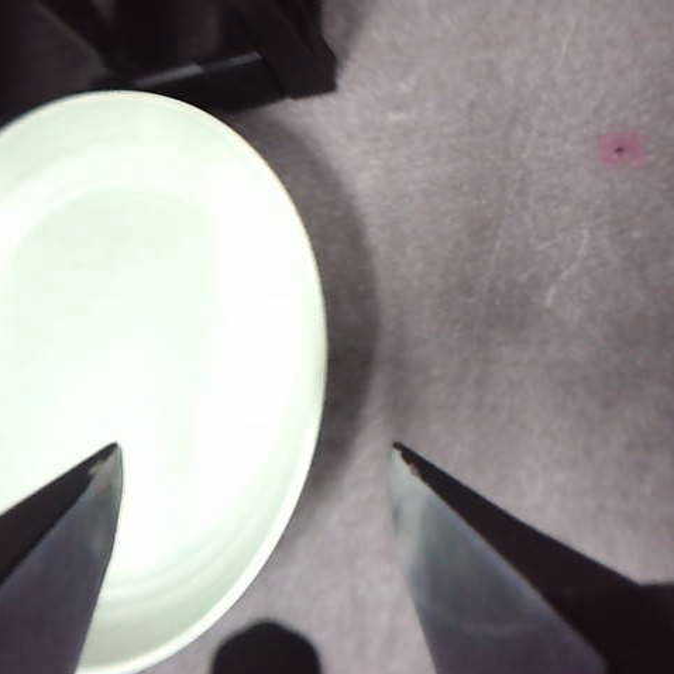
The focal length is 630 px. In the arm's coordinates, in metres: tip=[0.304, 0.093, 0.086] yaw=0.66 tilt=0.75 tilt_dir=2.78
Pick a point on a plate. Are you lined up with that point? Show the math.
Plate: pixel (106, 282)
Where the gripper would land if lowered vertically: (362, 472)
Offset right in the image: about -0.104 m
Offset up in the image: about 0.077 m
Image right, in the arm's axes = (cos(yaw), sin(yaw)) = (cos(0.66), sin(0.66)) = (0.790, 0.613)
Image up, in the arm's axes = (-sin(yaw), cos(yaw)) = (-0.613, 0.790)
Move = offset right * image right + offset up * image up = -0.104 * (0.790, 0.613) + 0.077 * (-0.613, 0.790) = (-0.129, -0.003) m
Target = tip + move = (0.304, 0.093) + (-0.129, -0.003) = (0.175, 0.090) m
Length of the move = sqrt((-0.129)^2 + (-0.003)^2) = 0.129 m
Lined up (within 0.02 m)? 0.129 >= 0.02, so no
